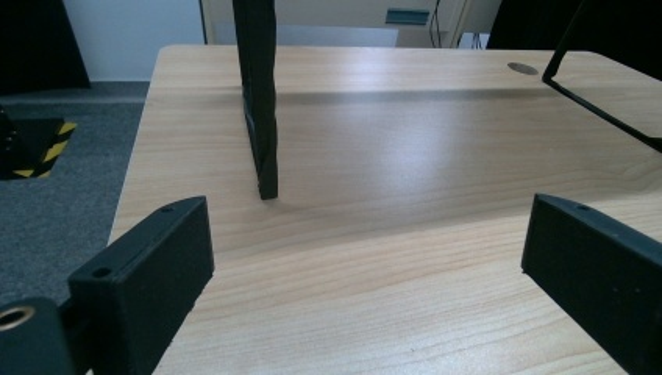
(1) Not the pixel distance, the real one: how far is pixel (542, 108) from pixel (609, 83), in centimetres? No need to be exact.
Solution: 21 centimetres
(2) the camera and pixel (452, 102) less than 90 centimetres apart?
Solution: Yes
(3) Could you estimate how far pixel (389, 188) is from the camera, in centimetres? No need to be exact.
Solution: 27 centimetres
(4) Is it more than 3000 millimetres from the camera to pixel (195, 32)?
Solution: No
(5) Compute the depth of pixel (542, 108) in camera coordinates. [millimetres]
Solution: 428 millimetres
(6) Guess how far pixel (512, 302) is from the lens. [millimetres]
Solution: 205 millimetres
